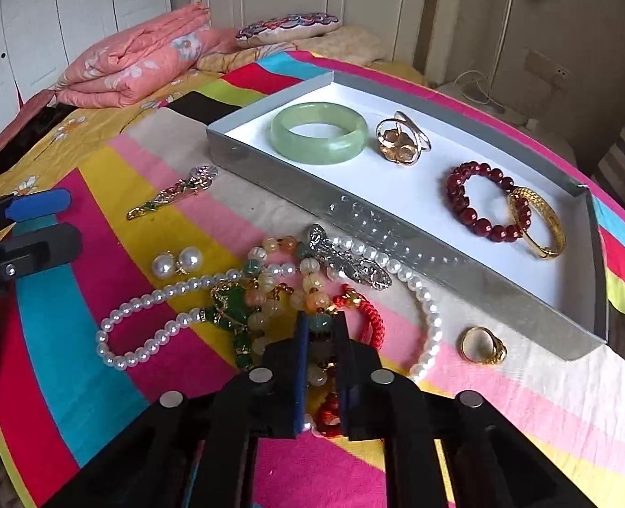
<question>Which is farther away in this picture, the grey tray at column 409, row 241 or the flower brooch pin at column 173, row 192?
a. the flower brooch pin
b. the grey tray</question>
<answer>a</answer>
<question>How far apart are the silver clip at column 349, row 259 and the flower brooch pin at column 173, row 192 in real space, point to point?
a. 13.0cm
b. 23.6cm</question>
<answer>a</answer>
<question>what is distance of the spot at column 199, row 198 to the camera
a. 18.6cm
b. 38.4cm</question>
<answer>a</answer>
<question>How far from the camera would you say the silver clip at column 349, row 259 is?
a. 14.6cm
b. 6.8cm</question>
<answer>a</answer>
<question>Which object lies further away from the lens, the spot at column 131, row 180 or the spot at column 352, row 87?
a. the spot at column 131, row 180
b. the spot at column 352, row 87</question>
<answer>b</answer>
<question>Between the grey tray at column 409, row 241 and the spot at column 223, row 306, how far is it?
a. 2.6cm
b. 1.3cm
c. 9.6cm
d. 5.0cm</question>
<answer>c</answer>
